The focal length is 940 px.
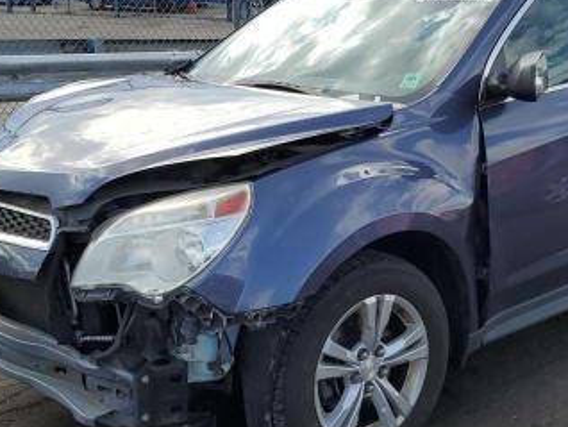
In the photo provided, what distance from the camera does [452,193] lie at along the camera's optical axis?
3.48 metres

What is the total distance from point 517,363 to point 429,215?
53.4 inches

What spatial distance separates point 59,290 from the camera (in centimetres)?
319

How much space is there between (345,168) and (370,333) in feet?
1.94

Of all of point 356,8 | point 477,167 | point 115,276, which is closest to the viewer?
point 115,276

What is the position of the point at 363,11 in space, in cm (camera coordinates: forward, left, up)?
(431, -37, 92)

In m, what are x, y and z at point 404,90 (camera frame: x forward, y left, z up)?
(3.68, -0.48, 0.49)

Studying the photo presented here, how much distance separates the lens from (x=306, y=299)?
10.0ft

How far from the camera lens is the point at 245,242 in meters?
2.95

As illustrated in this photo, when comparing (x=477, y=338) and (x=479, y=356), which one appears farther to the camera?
(x=479, y=356)

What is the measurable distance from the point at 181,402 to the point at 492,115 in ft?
5.45

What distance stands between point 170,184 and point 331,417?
98 centimetres

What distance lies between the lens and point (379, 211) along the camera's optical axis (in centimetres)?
322

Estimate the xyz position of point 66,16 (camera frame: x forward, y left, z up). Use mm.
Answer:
(11462, 2546, 2317)

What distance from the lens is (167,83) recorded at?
4359 millimetres

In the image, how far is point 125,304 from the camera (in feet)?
9.98

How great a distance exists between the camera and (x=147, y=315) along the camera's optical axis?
3.00 m

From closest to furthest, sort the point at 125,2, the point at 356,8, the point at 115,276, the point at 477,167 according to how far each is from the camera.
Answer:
the point at 115,276 → the point at 477,167 → the point at 356,8 → the point at 125,2

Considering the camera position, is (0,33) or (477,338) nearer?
(477,338)

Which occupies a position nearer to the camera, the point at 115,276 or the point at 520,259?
the point at 115,276

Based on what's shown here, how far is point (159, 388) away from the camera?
2.97 meters

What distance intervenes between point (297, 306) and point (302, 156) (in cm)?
53

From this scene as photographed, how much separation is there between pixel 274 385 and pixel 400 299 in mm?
590
